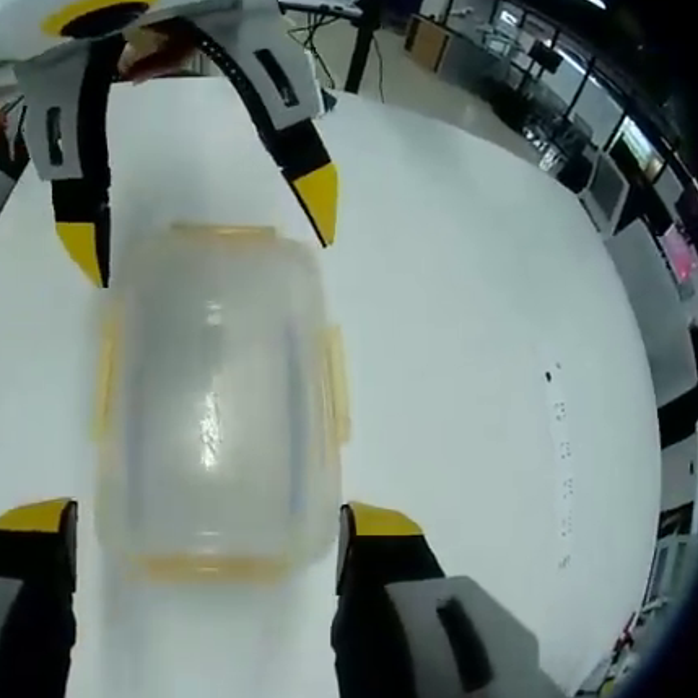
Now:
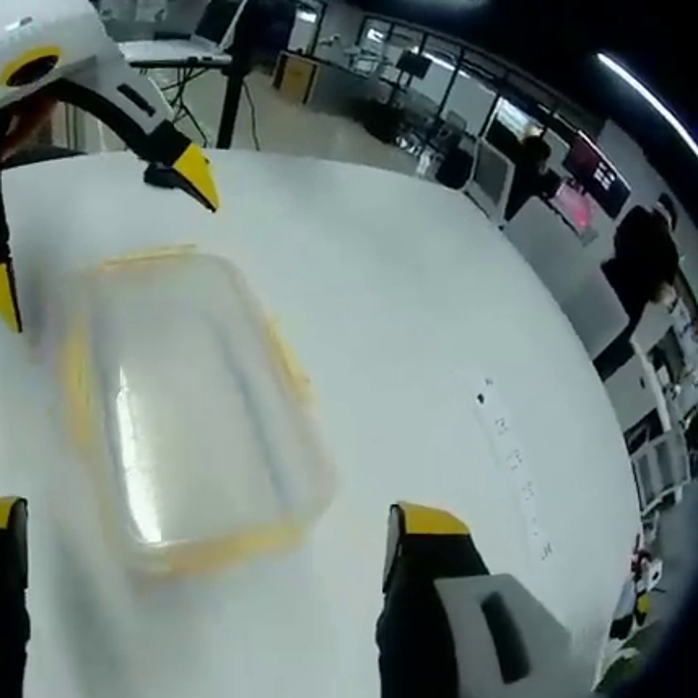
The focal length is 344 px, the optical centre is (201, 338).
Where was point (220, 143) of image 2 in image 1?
[348, 88]
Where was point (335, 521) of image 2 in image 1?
[394, 430]
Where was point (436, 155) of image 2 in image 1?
[560, 156]
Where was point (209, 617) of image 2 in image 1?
[261, 483]
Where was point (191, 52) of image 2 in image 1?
[322, 0]
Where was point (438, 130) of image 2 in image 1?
[564, 131]
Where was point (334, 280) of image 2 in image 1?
[436, 226]
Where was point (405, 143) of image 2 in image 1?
[532, 135]
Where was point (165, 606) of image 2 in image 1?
[226, 461]
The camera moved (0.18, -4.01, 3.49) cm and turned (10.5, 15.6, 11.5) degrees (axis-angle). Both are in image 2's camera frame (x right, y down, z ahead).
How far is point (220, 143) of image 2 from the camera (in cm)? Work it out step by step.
Same point in image 1: (348, 88)
Lens distortion: too large to triangulate
Estimated depth ≈ 74.3 cm
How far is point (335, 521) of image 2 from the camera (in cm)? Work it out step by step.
Same point in image 1: (394, 430)
Lens distortion: too large to triangulate
Estimated depth ≈ 19.5 cm
